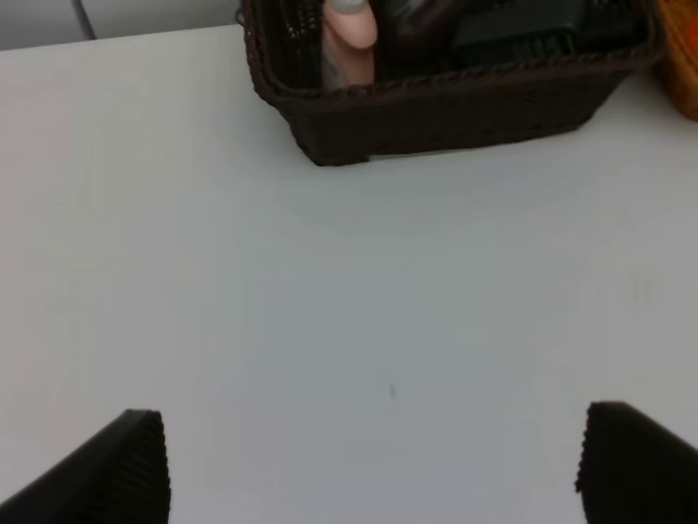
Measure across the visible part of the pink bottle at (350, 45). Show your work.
Actual size: about 4.0 cm
Opposite edges: (323, 45), (374, 45)
Size in the image = 374 - 323 = 51 px
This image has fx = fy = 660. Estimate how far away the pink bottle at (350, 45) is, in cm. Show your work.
Distance from the camera = focal length * actual size / size in the image = 660 * 4.0 / 51 = 51.8 cm
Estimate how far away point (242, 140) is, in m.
0.582
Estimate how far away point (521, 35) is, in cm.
48.8
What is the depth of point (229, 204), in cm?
54.7
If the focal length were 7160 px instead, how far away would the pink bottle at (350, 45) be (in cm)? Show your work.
Distance from the camera = focal length * actual size / size in the image = 7160 * 4.0 / 51 = 561.6 cm
